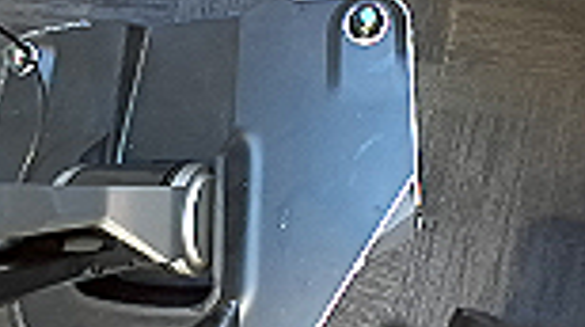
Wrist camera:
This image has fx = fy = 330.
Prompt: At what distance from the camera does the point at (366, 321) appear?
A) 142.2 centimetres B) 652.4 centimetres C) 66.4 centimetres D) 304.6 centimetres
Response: C

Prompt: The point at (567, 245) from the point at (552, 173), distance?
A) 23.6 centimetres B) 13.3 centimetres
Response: B

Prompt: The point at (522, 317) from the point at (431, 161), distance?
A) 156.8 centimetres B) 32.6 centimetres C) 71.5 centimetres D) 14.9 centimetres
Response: B

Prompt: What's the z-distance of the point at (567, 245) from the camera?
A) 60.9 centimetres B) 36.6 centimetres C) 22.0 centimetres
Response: A

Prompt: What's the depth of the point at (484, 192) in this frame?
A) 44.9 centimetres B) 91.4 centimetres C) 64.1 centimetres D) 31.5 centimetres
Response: C

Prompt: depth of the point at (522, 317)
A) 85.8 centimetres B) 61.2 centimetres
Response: B

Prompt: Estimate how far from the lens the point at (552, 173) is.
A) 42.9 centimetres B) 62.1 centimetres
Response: B

